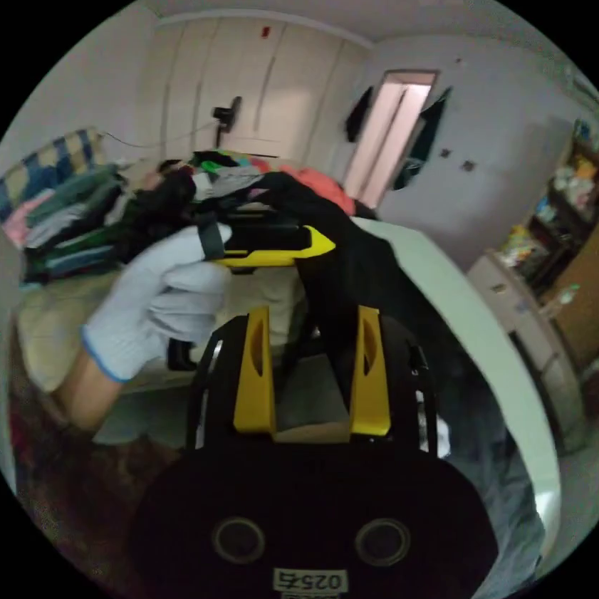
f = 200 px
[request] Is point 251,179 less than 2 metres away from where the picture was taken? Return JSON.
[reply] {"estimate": true}
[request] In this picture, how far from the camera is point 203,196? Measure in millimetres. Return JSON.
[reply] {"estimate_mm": 942}
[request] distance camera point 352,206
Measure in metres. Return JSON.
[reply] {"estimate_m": 1.02}
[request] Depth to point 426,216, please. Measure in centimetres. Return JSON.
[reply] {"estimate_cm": 186}
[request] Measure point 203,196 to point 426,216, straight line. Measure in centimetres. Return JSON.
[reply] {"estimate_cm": 215}
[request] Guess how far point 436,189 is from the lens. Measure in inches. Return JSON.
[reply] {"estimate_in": 65}
